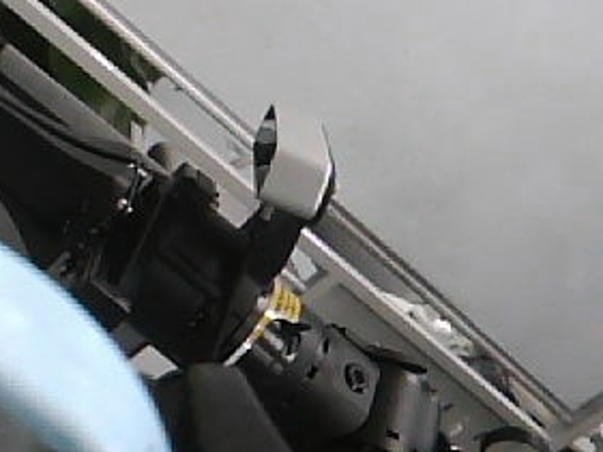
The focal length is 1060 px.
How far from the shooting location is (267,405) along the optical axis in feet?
1.49

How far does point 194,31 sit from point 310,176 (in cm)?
67.5

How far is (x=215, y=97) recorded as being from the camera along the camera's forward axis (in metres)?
1.11

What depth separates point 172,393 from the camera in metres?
0.11

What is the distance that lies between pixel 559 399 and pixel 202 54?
63.1 centimetres

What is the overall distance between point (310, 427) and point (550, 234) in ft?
2.68

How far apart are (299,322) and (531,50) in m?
0.72

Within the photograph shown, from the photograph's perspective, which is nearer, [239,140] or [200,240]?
[200,240]

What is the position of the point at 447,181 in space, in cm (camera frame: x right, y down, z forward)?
(15.8, -5.0, 118.4)

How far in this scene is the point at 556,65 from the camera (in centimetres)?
111.8

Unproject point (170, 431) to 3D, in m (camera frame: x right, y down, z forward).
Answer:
(-0.013, 0.020, 0.105)

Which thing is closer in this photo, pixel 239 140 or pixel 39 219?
pixel 39 219

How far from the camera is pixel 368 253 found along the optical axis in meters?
1.23

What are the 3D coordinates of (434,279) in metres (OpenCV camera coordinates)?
(0.152, 0.061, 1.254)

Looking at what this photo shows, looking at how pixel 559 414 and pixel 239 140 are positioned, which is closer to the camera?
pixel 239 140

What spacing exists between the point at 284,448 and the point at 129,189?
1.115 ft

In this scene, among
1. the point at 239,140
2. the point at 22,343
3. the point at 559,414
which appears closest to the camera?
the point at 22,343

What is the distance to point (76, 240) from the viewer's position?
1.377 feet

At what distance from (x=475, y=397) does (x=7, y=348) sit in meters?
1.29

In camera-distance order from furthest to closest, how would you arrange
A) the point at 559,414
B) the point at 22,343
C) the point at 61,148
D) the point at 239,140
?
the point at 559,414 > the point at 239,140 > the point at 61,148 > the point at 22,343

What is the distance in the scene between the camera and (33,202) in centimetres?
42.6

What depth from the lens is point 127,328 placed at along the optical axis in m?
0.44

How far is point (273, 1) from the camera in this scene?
1052 millimetres
